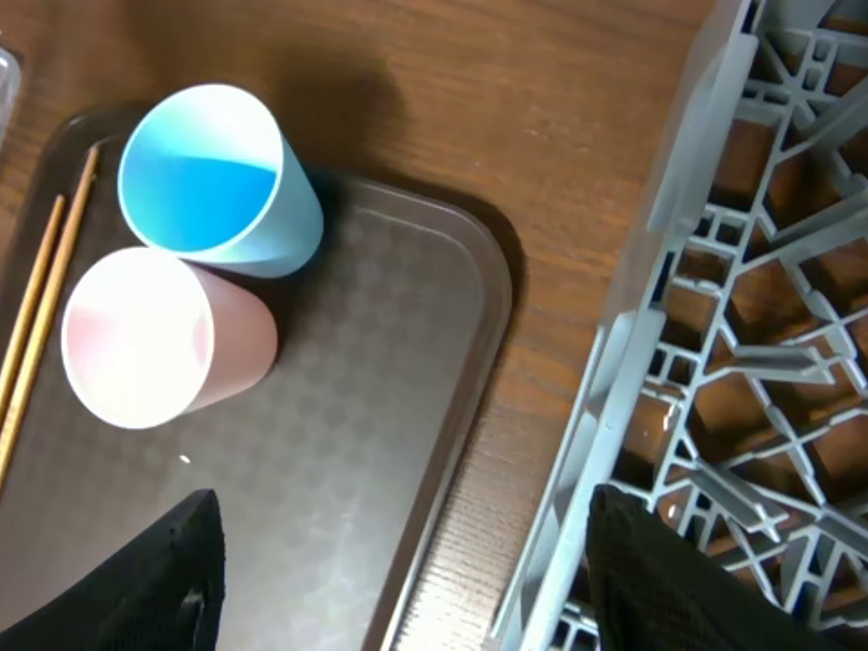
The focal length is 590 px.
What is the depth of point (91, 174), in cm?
35.8
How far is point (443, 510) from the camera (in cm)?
30.2
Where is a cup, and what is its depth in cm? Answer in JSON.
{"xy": [217, 196], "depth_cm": 30.6}
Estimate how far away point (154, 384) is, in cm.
26.1
